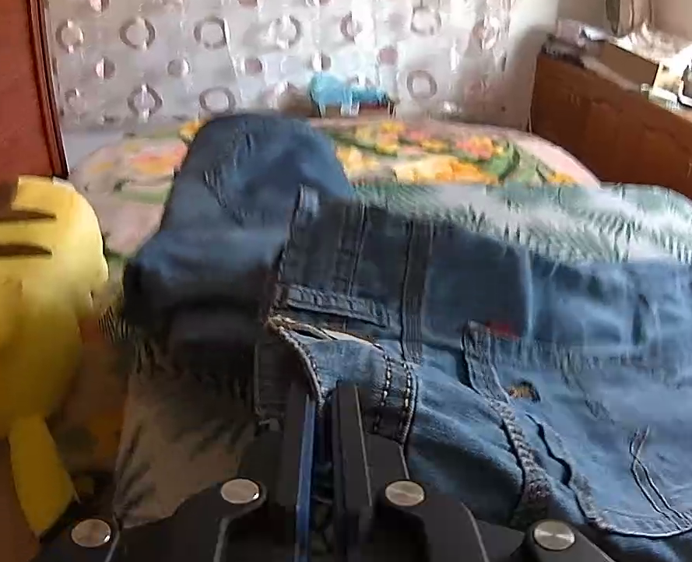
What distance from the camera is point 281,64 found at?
1.879m

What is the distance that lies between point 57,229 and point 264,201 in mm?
337

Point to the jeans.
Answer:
(608, 382)

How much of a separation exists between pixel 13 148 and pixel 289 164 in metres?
0.790

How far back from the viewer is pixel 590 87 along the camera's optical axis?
5.804 ft

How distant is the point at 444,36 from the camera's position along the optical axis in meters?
1.922

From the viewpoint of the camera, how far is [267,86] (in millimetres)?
1911

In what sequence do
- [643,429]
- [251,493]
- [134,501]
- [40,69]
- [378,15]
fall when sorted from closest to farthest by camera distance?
[251,493] < [134,501] < [643,429] < [40,69] < [378,15]

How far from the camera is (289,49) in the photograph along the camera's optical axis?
1.849 m

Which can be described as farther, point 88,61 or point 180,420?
point 88,61

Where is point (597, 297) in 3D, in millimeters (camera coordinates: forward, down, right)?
(286, 11, 165)

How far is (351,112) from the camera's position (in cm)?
184.8

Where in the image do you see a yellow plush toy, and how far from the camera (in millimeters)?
(0, 320), 358 millimeters

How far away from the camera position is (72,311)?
0.501m

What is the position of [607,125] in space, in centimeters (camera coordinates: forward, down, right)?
(170.6, -63.8, 108.4)

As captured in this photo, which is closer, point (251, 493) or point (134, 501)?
point (251, 493)

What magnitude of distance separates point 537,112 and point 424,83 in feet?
2.032

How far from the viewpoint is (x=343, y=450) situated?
9.2 centimetres

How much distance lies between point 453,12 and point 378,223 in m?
2.045
